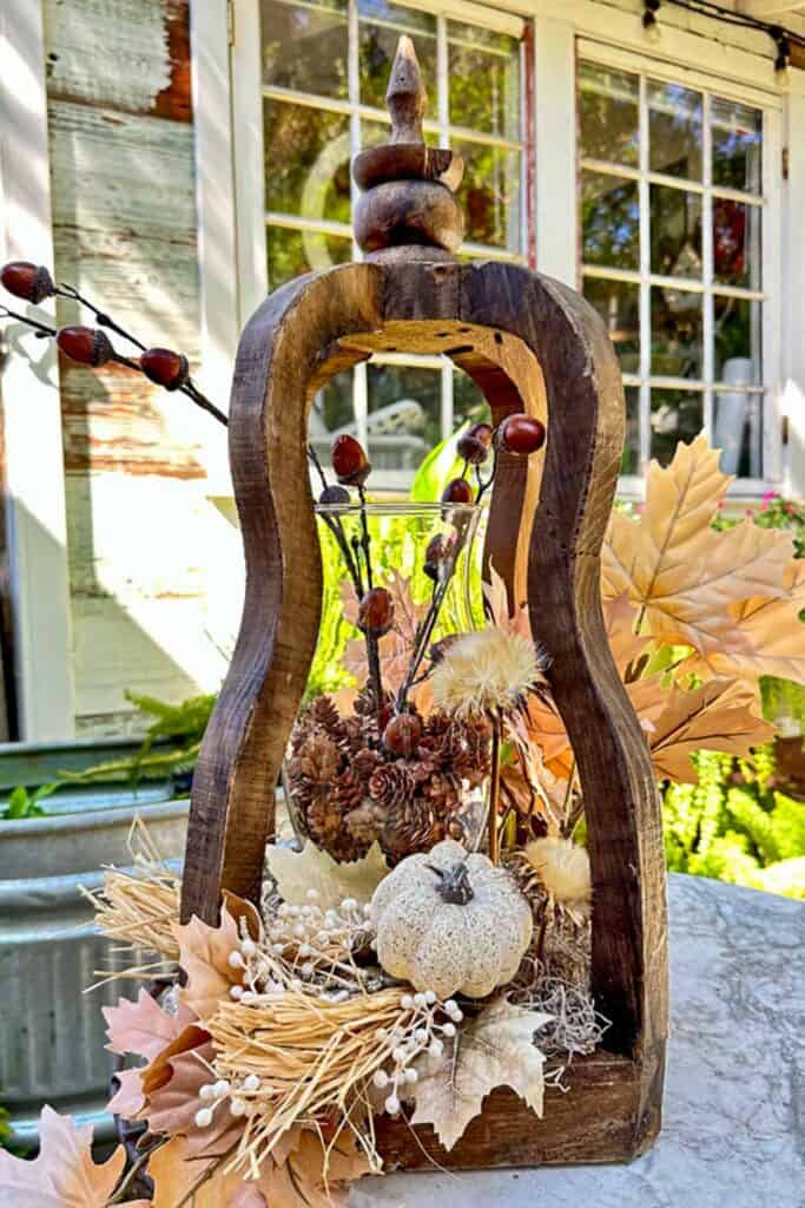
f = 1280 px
**Tell me: the berry sprig seen at (439,547) or the dried grass bundle seen at (308,1062), which is nearer the camera?
Options: the berry sprig | the dried grass bundle**
the dried grass bundle

**how long the glass hurricane vase is?
Options: 4.6 centimeters | 7.8 centimeters | 22.2 centimeters | 13.2 centimeters**
22.2 centimeters

**Is the width of the berry sprig seen at (439,547) above 20 centimeters?
Options: Yes | No**
No

**What would you say the width of the dried grass bundle seen at (308,1062) is?
Options: 13.9 centimeters | 7.0 centimeters | 19.4 centimeters | 9.9 centimeters**
9.9 centimeters

